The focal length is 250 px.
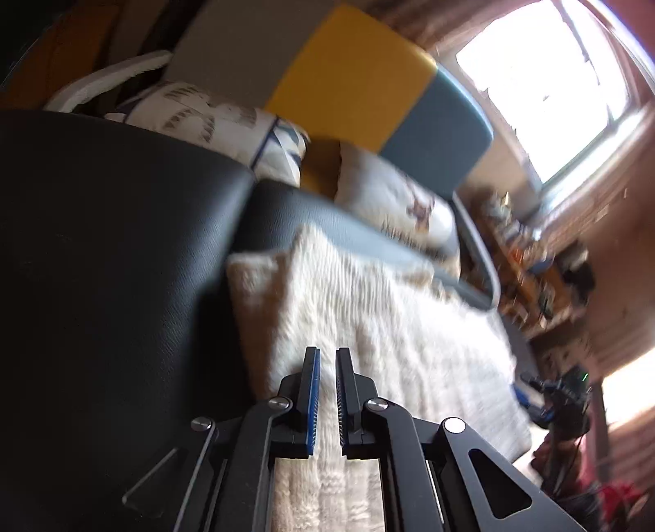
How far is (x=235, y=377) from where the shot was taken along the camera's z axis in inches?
5.75

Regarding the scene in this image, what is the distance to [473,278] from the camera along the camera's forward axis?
75.7 cm

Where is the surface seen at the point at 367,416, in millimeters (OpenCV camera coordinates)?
(14, 44, 75)

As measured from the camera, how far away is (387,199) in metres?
0.622

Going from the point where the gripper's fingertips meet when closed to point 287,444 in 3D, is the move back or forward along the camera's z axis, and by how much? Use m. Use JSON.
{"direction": "back", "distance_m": 0.066}

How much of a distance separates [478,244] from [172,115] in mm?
954

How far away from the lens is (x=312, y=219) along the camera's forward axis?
0.269 m

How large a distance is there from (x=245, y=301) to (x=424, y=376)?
5.83 inches

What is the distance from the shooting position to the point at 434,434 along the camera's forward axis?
0.066 m

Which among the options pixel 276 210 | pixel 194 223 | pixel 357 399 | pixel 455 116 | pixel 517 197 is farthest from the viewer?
pixel 517 197

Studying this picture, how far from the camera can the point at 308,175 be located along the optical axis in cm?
65.1

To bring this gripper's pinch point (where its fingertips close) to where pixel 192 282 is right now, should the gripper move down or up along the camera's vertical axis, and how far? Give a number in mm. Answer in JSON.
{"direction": "up", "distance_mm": 36}

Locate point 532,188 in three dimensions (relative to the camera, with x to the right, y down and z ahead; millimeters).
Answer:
(1300, -604, 1093)

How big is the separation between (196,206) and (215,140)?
32.0 cm

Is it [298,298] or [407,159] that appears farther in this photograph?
[407,159]

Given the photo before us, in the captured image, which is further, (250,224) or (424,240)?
(424,240)

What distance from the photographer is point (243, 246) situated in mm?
201

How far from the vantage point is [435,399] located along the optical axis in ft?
0.577

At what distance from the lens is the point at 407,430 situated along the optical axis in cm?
6.4

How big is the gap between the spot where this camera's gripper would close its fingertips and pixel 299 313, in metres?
0.036

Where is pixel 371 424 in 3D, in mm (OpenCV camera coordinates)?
(15, 46, 73)

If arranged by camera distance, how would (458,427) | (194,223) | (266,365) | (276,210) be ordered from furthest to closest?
(276,210) → (194,223) → (266,365) → (458,427)

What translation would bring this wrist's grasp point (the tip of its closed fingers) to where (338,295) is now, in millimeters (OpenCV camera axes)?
(9, -26, 54)

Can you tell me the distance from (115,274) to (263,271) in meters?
0.108

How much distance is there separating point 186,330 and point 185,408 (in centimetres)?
5.0

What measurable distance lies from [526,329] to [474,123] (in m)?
1.655

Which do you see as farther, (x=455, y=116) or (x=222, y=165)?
(x=455, y=116)
